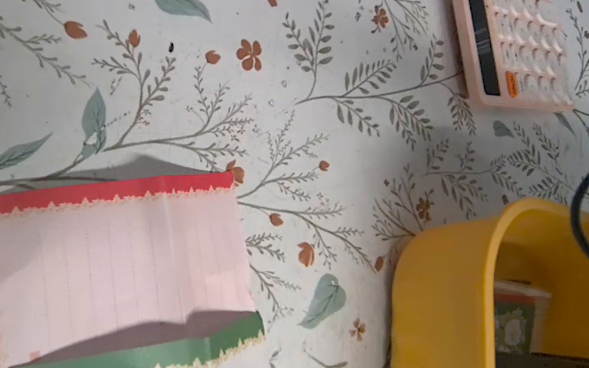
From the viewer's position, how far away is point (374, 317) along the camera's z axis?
29.5cm

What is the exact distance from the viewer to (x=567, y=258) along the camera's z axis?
343 mm

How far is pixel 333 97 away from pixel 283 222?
7.6 cm

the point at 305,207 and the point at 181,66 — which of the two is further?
the point at 305,207

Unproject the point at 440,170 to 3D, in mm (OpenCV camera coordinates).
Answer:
(85, -8, 348)

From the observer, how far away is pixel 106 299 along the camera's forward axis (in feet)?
0.646

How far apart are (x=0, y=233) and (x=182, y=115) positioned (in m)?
0.095

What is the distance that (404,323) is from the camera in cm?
28.9

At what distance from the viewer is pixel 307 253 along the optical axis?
27.1 cm

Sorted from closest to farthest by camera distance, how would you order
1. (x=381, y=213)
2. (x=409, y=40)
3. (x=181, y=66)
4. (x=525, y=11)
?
1. (x=181, y=66)
2. (x=381, y=213)
3. (x=409, y=40)
4. (x=525, y=11)

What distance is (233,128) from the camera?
0.826 ft

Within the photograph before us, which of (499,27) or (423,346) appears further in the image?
(499,27)

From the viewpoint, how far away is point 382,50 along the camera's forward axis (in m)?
0.330

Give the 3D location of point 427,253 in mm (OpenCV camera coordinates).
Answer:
(64, 33, 288)

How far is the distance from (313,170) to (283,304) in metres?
0.068

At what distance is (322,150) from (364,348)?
10.0cm

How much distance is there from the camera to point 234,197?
0.803ft

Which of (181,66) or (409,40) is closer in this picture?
(181,66)

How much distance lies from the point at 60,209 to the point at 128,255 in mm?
33

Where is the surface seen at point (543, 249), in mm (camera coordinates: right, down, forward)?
(138, 35, 339)

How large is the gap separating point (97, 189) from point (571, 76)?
0.409 meters

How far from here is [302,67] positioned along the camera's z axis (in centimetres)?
28.6

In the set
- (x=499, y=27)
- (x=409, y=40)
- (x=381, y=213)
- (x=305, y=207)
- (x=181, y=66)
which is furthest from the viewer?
(x=499, y=27)
